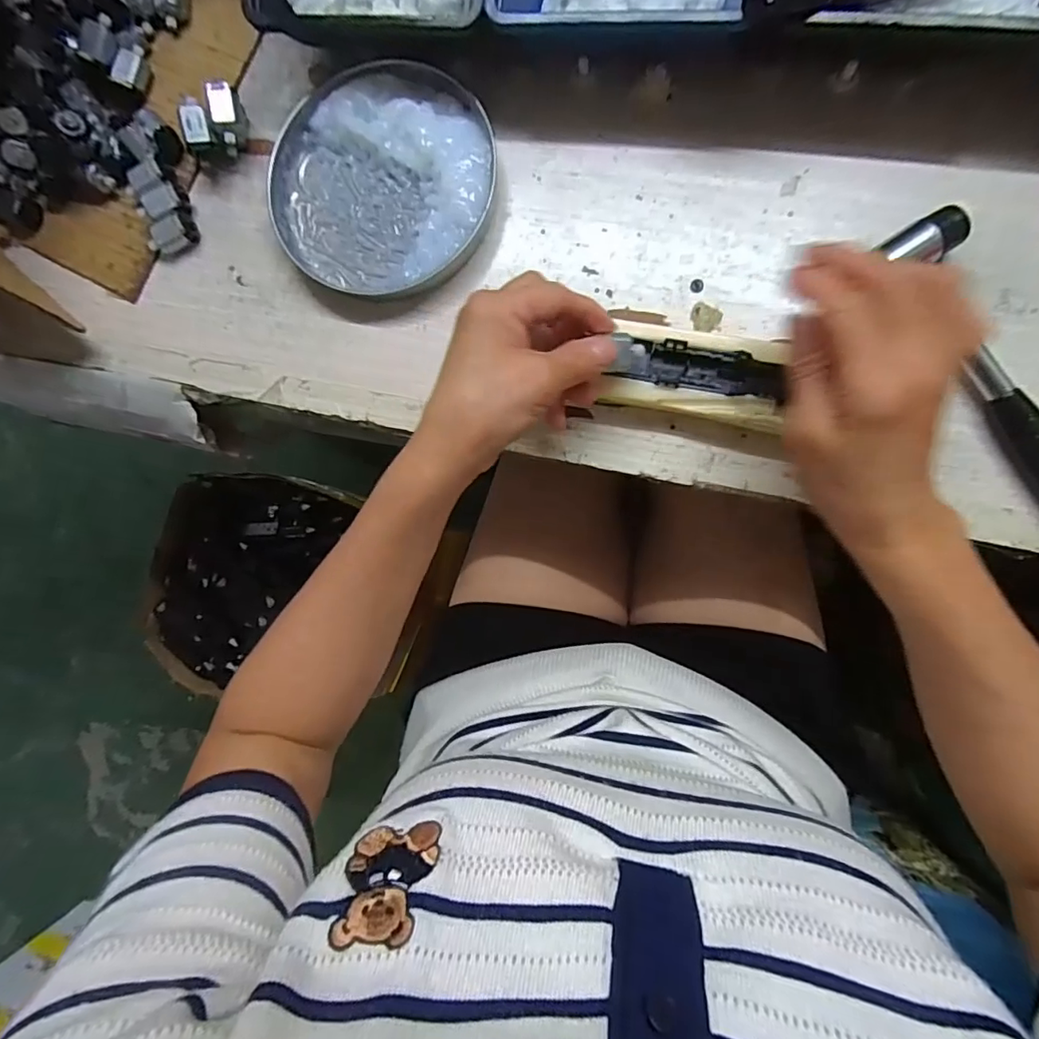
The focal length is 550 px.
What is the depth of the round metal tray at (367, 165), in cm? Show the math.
Edge pixels: (381, 59), (381, 300)
Actual size ≈ 15.1 cm
Apparent size = 300 − 59 = 241 px
Distance from the camera = focal length × actual size / apparent size = 550 × 15.1 / 241 = 34.5 cm
